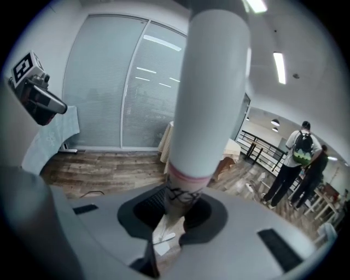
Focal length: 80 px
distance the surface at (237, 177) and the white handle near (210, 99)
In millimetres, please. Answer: ~2192 millimetres
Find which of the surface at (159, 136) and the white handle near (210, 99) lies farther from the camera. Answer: It would be the surface at (159, 136).
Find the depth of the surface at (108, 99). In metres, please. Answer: The depth is 0.933 metres.
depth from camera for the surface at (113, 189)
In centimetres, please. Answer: I'd say 72.4 centimetres.
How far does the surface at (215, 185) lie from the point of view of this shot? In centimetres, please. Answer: Depth: 122.0 centimetres.
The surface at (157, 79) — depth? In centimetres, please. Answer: 110.8 centimetres.
